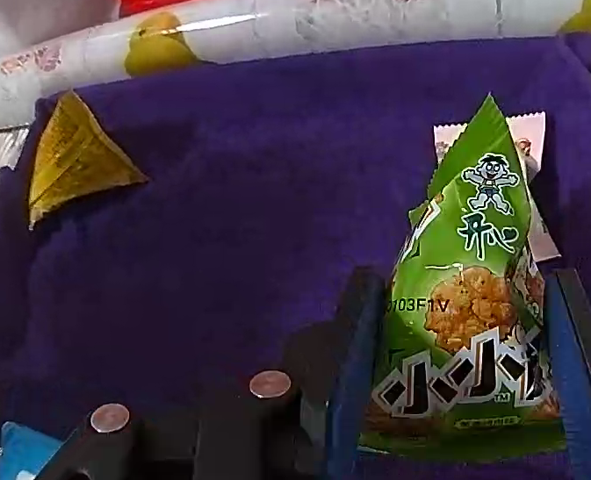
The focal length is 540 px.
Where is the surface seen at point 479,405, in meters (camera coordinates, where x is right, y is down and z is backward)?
(0.033, 0.033, -0.097)

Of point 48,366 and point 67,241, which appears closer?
point 48,366

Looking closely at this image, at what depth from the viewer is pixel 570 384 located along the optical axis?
0.275 ft

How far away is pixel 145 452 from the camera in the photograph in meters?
0.080

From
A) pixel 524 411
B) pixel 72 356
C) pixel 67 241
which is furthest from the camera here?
pixel 67 241

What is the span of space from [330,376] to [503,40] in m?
0.203

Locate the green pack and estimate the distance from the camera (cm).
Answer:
[470, 301], 9.8 cm

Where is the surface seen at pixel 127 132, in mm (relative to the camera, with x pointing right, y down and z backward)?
(-109, -62, -329)

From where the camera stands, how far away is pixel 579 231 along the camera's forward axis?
0.185 m

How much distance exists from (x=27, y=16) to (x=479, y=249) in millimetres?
370

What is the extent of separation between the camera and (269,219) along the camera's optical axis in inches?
10.50

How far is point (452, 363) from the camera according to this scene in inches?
3.85

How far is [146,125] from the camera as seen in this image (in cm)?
32.3

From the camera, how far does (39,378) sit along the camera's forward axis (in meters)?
0.266

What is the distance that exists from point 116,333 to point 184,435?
7.87 inches

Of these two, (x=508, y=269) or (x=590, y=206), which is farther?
(x=590, y=206)

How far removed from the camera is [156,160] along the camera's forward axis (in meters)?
0.317

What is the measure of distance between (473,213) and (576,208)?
11.3 cm
